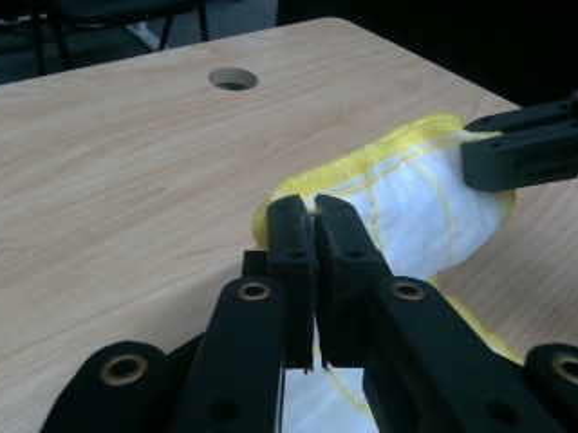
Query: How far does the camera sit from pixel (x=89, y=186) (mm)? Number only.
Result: 264
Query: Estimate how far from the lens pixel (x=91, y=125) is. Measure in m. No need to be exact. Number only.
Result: 0.31
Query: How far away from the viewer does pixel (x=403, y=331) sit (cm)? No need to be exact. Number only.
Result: 6
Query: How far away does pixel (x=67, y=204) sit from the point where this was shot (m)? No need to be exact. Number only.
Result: 0.25
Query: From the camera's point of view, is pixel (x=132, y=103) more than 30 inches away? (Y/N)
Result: N
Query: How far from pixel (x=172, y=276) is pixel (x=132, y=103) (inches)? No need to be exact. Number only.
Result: 8
